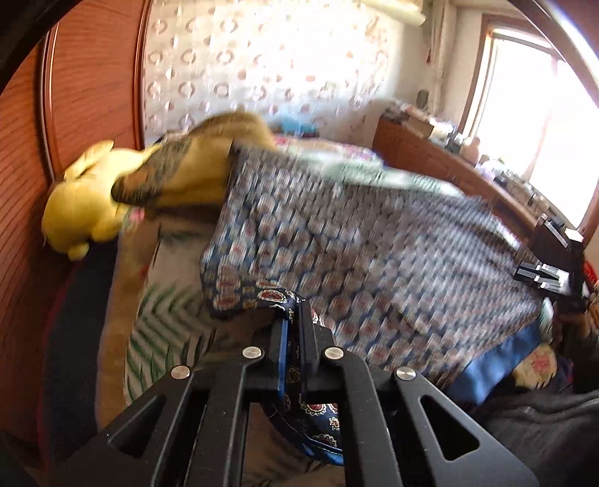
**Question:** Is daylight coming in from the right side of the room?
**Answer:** Yes, through a window.

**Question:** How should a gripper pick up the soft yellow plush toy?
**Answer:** Squeeze its body gently and lift.

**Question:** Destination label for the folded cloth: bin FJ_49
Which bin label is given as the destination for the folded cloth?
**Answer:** The folded cloth should go in bin FJ_49.

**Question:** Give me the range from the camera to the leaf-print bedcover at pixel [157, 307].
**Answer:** ~15.3 centimetres

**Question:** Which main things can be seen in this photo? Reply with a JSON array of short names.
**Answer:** ["yellow plush toy", "mustard-yellow cloth", "dark patterned cloth", "leaf-print bedcover", "black gripper", "window", "wooden cabinet", "patterned wall"]

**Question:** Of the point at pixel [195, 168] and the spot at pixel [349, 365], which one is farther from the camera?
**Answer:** The point at pixel [195, 168]

